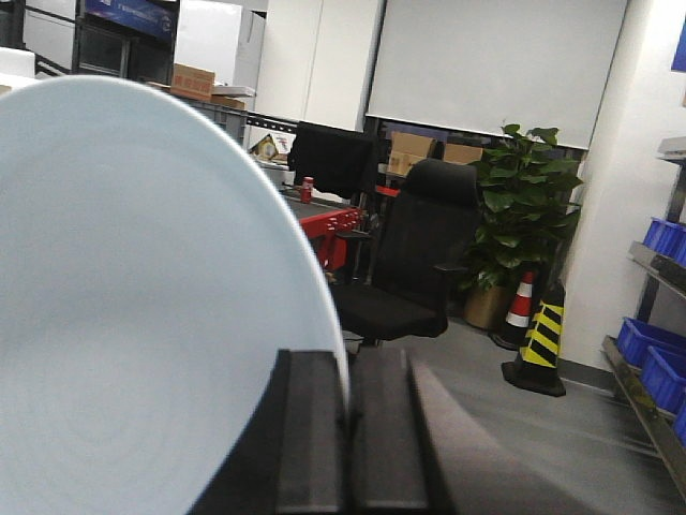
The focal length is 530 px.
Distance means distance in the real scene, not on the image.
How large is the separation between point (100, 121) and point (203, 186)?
3.6 cm

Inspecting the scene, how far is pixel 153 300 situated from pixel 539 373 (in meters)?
2.974

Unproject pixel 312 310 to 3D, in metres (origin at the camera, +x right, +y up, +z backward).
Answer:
(-0.007, -0.017, -0.128)

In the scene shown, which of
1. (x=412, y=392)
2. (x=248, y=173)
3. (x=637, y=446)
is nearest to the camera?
(x=412, y=392)

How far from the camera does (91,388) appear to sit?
166mm

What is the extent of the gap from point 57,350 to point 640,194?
309.8 centimetres

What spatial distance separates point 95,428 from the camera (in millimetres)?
163

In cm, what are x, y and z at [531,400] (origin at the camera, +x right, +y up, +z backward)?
(91.3, -78.5, -269.3)

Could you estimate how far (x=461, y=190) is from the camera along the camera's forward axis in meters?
2.492

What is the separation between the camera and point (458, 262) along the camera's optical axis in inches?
97.10

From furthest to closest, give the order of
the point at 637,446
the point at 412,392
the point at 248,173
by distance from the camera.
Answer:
the point at 637,446 → the point at 248,173 → the point at 412,392

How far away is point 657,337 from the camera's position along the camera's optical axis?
2600 mm

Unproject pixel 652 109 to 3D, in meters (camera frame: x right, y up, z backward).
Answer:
(1.531, 0.634, -2.777)

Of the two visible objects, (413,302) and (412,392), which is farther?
(413,302)

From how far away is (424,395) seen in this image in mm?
97

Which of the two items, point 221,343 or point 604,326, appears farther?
point 604,326

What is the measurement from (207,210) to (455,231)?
2.415m

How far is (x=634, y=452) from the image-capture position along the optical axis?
2.360 meters

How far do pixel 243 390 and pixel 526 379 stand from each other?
2.967 meters

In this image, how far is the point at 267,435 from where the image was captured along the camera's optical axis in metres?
0.087

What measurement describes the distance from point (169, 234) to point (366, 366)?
7.9 cm

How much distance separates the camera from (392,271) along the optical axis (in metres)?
2.625

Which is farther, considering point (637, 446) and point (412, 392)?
point (637, 446)
